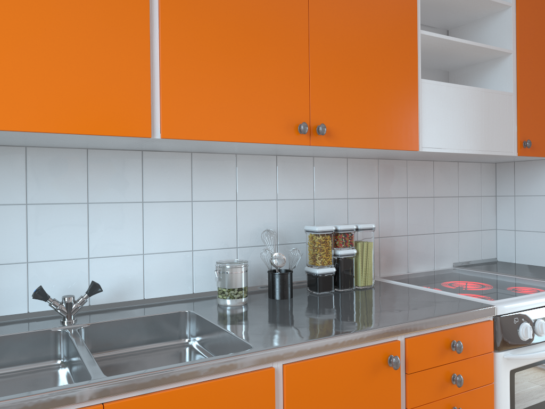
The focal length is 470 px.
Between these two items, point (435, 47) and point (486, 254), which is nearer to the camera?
point (435, 47)

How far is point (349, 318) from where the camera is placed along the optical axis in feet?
4.76

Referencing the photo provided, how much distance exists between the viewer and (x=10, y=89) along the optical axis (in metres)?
1.17

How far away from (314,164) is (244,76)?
677mm

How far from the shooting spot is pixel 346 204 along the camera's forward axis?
2.13 meters

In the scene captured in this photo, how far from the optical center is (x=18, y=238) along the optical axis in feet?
4.91

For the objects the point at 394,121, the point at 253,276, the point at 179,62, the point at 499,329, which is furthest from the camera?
the point at 253,276

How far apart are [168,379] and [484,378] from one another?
1.09m

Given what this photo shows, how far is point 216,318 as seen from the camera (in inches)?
58.0

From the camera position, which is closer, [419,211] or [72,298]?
[72,298]

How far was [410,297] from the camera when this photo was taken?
1.73m

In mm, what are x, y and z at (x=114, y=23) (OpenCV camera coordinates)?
(-393, -481, 1290)

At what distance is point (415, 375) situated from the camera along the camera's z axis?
1406 mm

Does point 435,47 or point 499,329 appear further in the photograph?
point 435,47

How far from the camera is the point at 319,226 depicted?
1802mm

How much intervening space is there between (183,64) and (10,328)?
36.5 inches

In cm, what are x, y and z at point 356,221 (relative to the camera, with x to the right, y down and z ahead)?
(45, 10, 216)

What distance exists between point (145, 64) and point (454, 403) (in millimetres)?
1399

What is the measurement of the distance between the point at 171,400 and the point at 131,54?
2.96 ft

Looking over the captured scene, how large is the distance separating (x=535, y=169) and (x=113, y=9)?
2200 millimetres

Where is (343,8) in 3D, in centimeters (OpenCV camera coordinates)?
(30, -68, 167)

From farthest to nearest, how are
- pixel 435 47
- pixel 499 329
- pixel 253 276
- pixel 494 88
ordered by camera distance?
1. pixel 494 88
2. pixel 435 47
3. pixel 253 276
4. pixel 499 329

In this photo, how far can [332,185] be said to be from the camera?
210 cm
